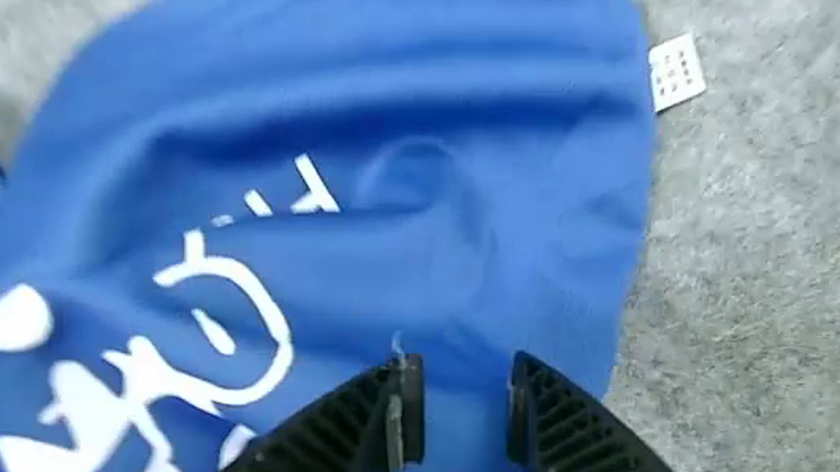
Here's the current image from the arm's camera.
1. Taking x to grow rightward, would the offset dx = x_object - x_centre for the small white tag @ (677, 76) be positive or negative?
positive
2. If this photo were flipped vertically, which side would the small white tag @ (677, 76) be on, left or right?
right
